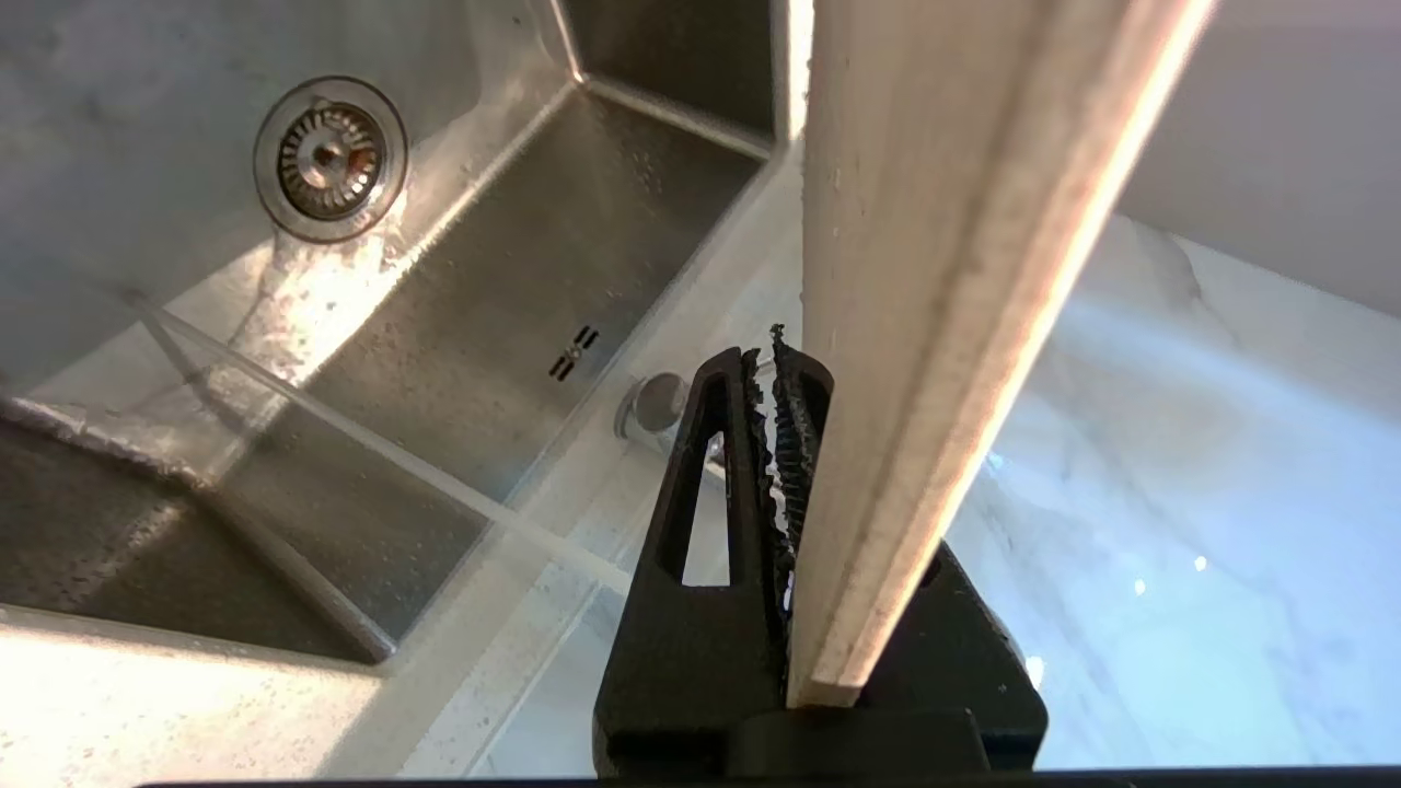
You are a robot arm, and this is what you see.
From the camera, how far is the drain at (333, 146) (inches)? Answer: 19.2in
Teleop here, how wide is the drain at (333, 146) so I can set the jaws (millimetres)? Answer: 108mm
